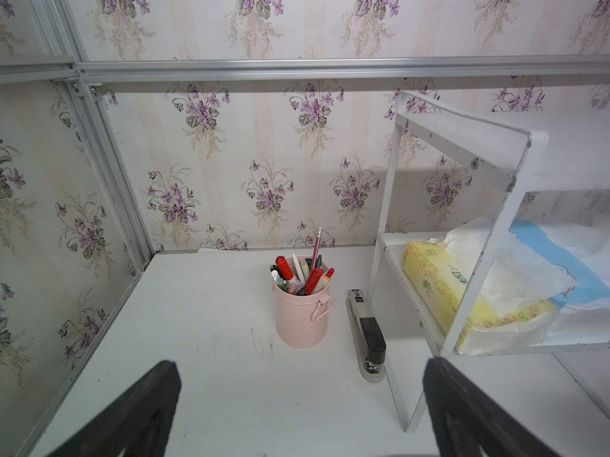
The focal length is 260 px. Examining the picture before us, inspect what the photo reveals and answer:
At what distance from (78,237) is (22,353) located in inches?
7.30

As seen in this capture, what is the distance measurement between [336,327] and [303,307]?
0.383ft

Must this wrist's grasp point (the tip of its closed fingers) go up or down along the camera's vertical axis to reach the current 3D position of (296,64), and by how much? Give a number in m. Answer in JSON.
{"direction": "up", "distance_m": 0.324}

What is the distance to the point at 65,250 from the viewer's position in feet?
1.465

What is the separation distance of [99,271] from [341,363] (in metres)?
0.504

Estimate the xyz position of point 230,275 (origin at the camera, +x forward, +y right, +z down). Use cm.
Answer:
(57.5, -16.8, 9.8)

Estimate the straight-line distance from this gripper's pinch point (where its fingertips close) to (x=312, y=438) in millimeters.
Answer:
315

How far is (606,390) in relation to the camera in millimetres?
380

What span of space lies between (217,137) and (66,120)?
25.2 cm

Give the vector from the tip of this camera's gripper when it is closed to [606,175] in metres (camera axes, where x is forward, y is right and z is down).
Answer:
(0.069, 0.194, -0.081)

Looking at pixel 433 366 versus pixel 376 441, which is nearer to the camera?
pixel 433 366

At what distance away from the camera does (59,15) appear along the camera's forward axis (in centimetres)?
40.4

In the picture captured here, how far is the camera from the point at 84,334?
1.581 feet

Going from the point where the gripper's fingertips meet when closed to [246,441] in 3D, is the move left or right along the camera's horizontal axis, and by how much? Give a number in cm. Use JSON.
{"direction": "left", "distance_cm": 7.5}

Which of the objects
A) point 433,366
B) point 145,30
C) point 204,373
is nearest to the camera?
point 433,366

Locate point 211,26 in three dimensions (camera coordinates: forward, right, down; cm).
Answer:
(44.2, -16.4, -32.9)

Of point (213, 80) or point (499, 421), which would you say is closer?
point (499, 421)

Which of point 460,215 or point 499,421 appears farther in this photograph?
point 460,215

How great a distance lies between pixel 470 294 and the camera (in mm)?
207

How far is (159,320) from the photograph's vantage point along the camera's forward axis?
480mm

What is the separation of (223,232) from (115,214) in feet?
0.761

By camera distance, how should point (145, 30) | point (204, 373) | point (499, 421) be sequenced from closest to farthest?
point (499, 421), point (204, 373), point (145, 30)

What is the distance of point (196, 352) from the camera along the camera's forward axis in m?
0.430

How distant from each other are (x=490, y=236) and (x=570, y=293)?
14.1 centimetres

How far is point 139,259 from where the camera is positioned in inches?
24.51

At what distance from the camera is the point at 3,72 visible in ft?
1.089

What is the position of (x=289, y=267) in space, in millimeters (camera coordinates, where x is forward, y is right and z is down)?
(444, -27, 62)
